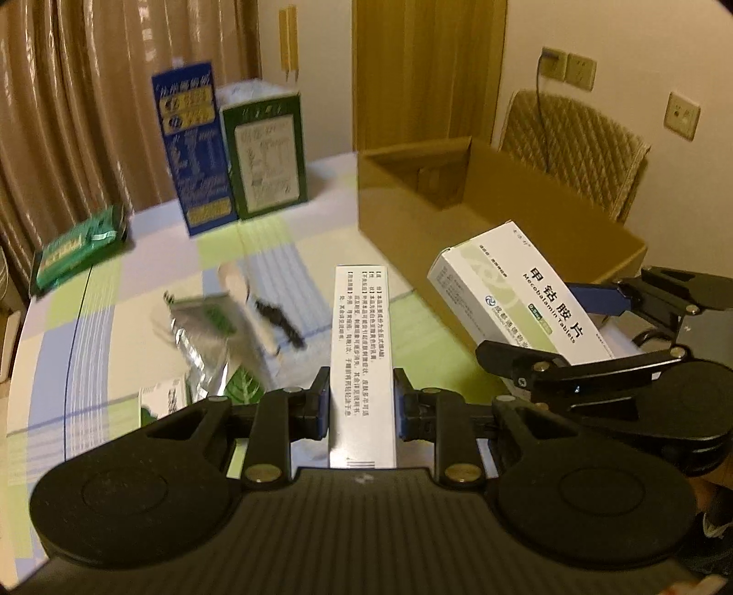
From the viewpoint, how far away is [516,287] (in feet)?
0.590

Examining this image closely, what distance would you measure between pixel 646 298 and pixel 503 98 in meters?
0.980

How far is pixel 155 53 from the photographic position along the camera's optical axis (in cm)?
90.2

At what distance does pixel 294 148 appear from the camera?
1.692 feet

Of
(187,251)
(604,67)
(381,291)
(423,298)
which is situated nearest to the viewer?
(381,291)

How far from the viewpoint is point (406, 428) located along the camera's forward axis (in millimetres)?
106

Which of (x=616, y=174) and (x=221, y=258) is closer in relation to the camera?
(x=221, y=258)

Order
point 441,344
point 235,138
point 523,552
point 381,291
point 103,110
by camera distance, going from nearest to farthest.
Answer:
point 523,552, point 381,291, point 441,344, point 235,138, point 103,110

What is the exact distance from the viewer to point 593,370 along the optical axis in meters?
0.104

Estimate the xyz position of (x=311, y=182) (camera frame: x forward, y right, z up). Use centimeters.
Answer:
(65.7, -10.5, 22.1)

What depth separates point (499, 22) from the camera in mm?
701

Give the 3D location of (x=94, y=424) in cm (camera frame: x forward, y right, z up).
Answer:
(27.0, -29.9, -14.6)

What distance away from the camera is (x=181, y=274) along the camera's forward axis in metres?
0.453

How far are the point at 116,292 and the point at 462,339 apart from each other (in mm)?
491

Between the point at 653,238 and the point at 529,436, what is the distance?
0.897 m

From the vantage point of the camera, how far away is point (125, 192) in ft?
3.797

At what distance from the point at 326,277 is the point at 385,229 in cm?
10.0

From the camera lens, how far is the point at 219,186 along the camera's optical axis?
1.629ft

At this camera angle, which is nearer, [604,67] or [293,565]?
[293,565]

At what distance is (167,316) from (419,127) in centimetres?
75.2

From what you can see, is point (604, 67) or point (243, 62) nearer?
point (604, 67)

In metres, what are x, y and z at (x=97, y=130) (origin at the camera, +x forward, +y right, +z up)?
(0.933, -1.062, 0.647)

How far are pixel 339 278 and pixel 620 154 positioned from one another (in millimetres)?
795
